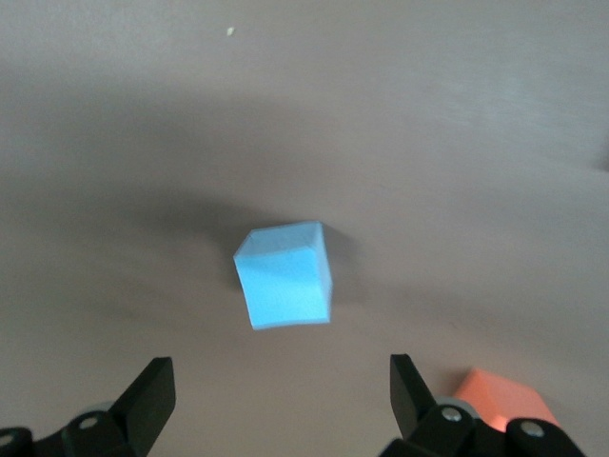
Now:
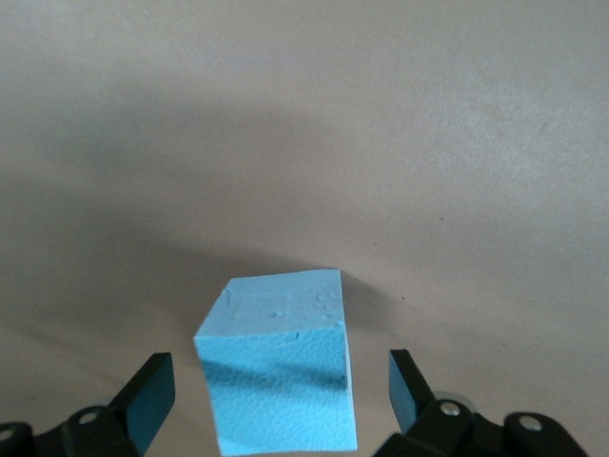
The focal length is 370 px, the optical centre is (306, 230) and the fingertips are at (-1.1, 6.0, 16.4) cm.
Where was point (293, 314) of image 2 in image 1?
[289, 245]
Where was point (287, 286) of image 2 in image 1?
[286, 232]
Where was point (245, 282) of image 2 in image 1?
[259, 231]
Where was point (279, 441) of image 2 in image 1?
[283, 316]
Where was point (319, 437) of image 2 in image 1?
[305, 313]
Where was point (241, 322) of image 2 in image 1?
[258, 248]
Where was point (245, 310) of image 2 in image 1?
[261, 243]
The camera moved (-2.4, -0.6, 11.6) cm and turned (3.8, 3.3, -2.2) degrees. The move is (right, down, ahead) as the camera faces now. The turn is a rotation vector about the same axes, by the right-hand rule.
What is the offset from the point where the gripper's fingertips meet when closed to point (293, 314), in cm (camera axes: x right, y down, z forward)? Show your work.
Same point in image 1: (289, 245)
Lens distortion: small
With the camera's turn undone = (289, 245) rotated by (-3.8, -3.3, 2.2) degrees = (266, 269)
Parallax in y = 269 - 314 = -45 px
Pixels from centre = 269 - 230 = 39 px
Depth = (focal length · move down - pixels from centre · move ahead) / parallax = (370 · (-0.6) - 39 · 11.6) / (-45) = (-222 - 452.4) / (-45) = -674.4 / (-45) = 15.0 cm
Right of the camera = (x - centre x) · depth / focal length = (293 - 306) · 15.0 / 370 = -0.5 cm
Down from the camera = (y - centre y) · depth / focal length = (314 - 230) · 15.0 / 370 = 3.4 cm
Offset = (right, down, depth) - fingertips = (-0.5, 3.4, 15.0) - (-1.1, 6.0, 16.4) = (0.6, -2.6, -1.4) cm
Would the fingertips close on that exact spot? no
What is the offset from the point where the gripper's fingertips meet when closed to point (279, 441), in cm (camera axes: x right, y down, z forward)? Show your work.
Same point in image 1: (283, 316)
Lens distortion: small
With the camera's turn undone = (283, 316) rotated by (-3.8, -3.3, 2.2) degrees = (257, 341)
Parallax in y = 341 - 441 = -100 px
Pixels from centre = 341 - 230 = 111 px
Depth = (focal length · move down - pixels from centre · move ahead) / parallax = (370 · (-0.6) - 111 · 11.6) / (-100) = (-222 - 1287.6) / (-100) = -1509.6 / (-100) = 15.1 cm
Right of the camera = (x - centre x) · depth / focal length = (279 - 306) · 15.1 / 370 = -1.1 cm
Down from the camera = (y - centre y) · depth / focal length = (441 - 230) · 15.1 / 370 = 8.6 cm
Offset = (right, down, depth) - fingertips = (-1.1, 8.6, 15.1) - (-1.1, 6.0, 16.4) = (0.0, 2.6, -1.3) cm
Would the fingertips close on that exact spot? no
